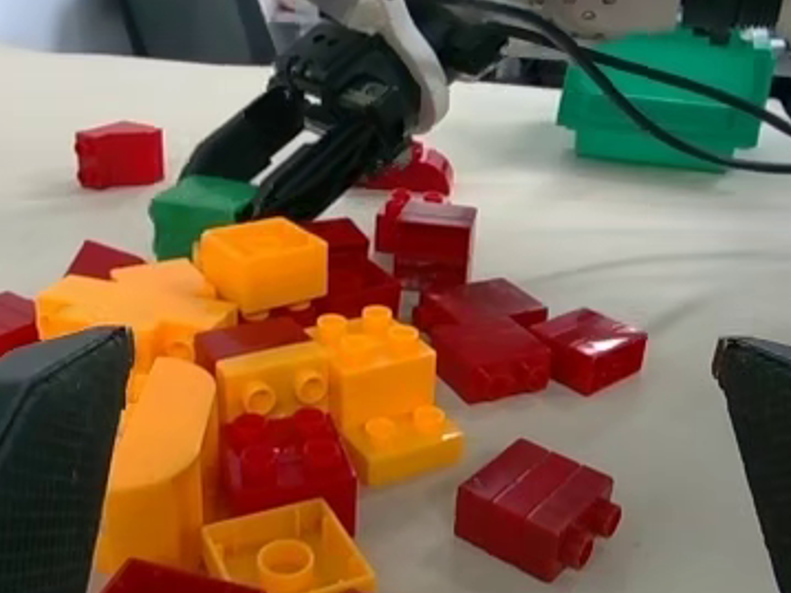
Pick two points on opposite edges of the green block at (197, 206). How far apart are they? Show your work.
Real size ≈ 4.3 cm
Opposite edges: (152, 241), (231, 181)
Apparent size = sqrt((231 - 152)^2 + (241 - 181)^2) = 99 px
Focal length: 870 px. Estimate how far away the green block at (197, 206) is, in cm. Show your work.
Distance from the camera = focal length * real size / apparent size = 870 * 4.3 / 99 = 37.8 cm
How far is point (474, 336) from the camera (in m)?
0.312
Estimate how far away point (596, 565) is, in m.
0.228
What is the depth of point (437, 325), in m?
0.327
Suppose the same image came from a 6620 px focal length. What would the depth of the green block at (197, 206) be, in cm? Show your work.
Distance from the camera = focal length * real size / apparent size = 6620 * 4.3 / 99 = 287.5 cm
